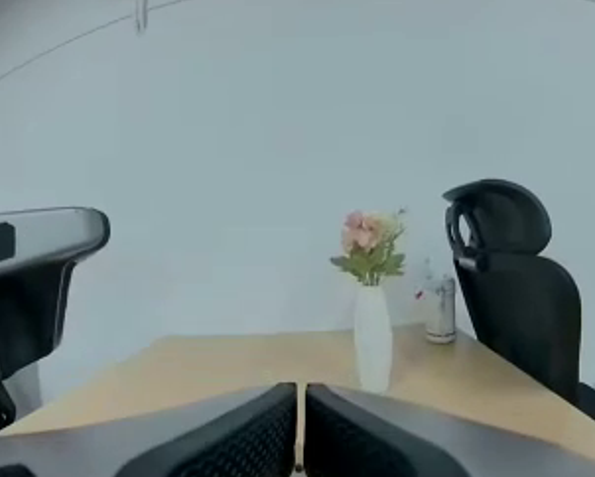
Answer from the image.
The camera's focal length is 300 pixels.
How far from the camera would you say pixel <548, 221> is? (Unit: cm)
about 43.4 centimetres
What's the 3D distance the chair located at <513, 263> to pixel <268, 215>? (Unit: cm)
about 73.0 centimetres
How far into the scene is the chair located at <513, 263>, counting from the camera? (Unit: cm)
about 48.1 centimetres
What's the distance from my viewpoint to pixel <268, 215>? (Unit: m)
about 0.999 metres
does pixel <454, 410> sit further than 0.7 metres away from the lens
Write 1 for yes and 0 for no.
0
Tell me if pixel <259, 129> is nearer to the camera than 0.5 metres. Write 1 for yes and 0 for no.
0
